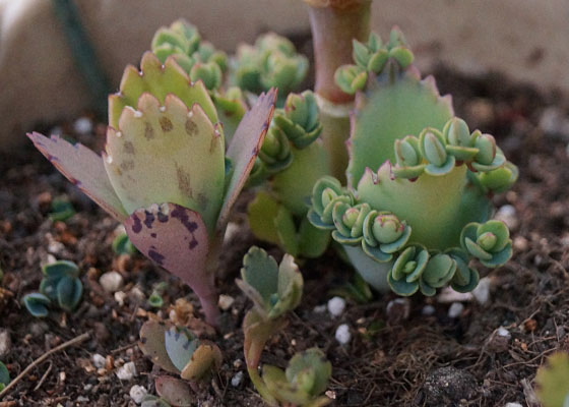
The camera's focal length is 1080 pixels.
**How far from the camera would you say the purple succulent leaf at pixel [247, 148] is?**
Roughly 16.7 cm

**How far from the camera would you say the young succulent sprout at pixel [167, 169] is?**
Roughly 16.1 cm

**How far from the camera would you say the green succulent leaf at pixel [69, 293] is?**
Roughly 19.2 cm

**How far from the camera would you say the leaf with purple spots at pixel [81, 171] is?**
Roughly 16.8 cm

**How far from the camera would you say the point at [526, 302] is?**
Roughly 18.6 cm

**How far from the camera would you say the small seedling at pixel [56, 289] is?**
Roughly 19.4 cm

